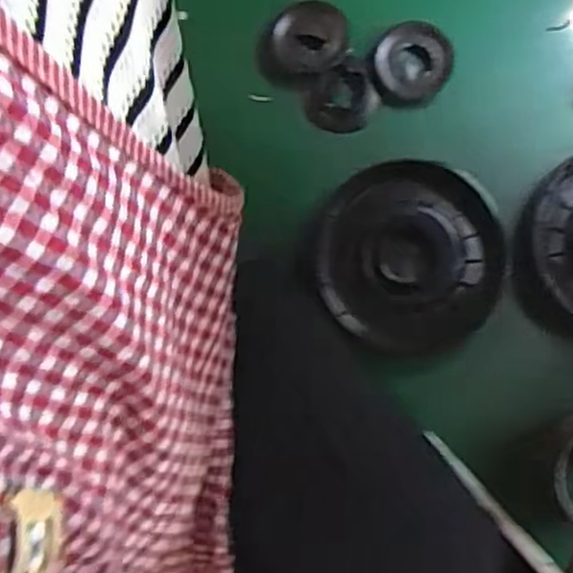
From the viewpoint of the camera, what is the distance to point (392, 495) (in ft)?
1.716

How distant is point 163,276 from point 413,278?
247 millimetres

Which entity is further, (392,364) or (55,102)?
(392,364)

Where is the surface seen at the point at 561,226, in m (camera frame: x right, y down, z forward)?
(0.209, -0.045, 0.515)

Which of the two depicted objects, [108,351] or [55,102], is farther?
[108,351]

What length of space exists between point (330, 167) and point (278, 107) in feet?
0.203

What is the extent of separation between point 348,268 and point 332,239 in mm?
25

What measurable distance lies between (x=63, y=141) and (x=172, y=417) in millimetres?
146

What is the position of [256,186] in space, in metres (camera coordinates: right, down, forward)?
(-0.022, -0.080, 0.570)

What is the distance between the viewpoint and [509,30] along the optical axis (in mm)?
520

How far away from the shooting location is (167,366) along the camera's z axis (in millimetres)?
331

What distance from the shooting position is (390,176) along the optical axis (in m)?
0.524

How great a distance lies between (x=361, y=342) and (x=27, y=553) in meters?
0.305

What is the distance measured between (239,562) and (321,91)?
33.6cm

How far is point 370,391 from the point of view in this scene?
53.8cm

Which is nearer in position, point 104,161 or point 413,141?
point 104,161

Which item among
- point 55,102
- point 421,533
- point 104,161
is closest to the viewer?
point 55,102

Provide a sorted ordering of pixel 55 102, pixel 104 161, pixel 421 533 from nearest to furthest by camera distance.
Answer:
pixel 55 102 → pixel 104 161 → pixel 421 533

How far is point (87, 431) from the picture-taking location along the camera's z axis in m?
0.318

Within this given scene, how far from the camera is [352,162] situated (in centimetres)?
55.0

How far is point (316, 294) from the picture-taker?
54.0 cm

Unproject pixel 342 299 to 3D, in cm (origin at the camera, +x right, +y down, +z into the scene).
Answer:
(4.3, 0.9, 53.8)

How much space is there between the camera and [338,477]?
1.735 ft
